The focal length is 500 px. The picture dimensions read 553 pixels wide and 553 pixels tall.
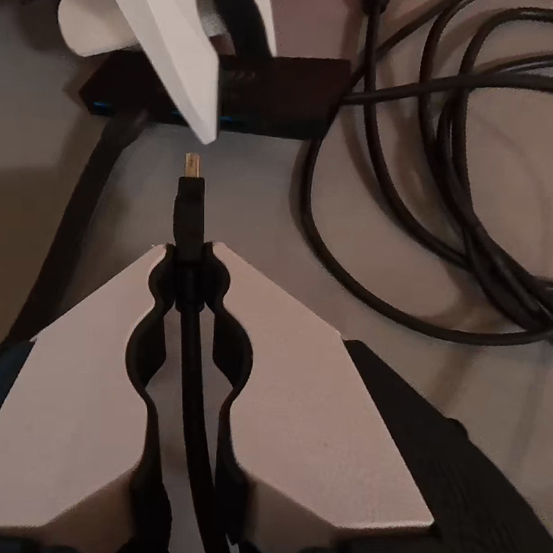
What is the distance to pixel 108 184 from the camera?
20.2 cm

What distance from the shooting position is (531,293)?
19.2 centimetres

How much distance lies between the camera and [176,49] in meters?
0.163

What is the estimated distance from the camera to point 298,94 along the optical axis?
0.179 m

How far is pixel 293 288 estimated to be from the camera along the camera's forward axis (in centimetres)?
19.3

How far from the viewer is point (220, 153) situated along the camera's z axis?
0.698 feet

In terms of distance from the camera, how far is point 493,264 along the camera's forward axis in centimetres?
19.3

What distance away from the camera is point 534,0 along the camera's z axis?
25.7 centimetres

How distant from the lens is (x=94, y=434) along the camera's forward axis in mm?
72

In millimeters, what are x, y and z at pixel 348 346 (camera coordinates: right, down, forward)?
(12, 13, 98)
